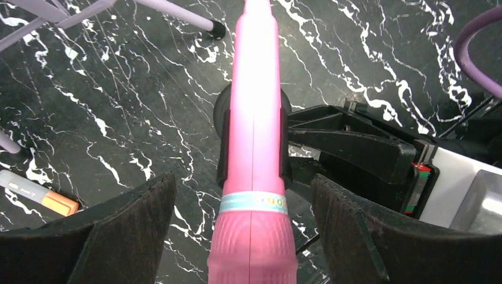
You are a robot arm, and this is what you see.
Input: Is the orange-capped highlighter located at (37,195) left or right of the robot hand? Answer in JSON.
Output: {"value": "left"}
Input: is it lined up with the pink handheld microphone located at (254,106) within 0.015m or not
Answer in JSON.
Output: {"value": false}
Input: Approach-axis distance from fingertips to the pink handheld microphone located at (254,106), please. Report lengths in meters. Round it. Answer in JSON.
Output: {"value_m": 0.03}
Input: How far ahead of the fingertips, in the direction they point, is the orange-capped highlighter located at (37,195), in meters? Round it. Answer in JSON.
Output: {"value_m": 0.10}
